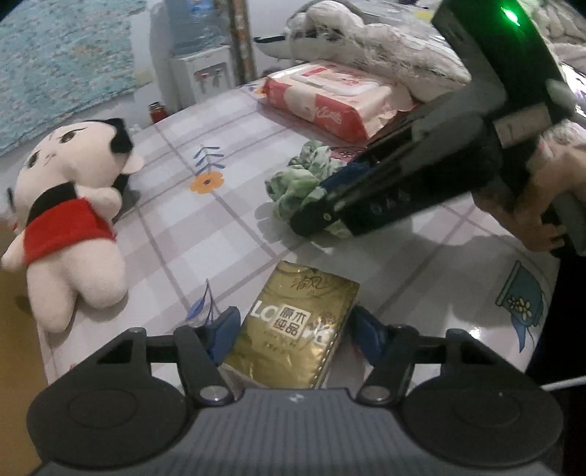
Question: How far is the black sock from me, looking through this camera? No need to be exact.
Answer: I can't see the black sock here.

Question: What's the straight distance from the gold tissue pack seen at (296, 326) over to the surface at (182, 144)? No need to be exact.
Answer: approximately 299 mm

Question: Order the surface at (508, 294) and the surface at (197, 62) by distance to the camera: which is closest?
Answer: the surface at (508, 294)

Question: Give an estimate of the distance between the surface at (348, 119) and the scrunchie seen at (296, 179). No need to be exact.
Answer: approximately 146 mm

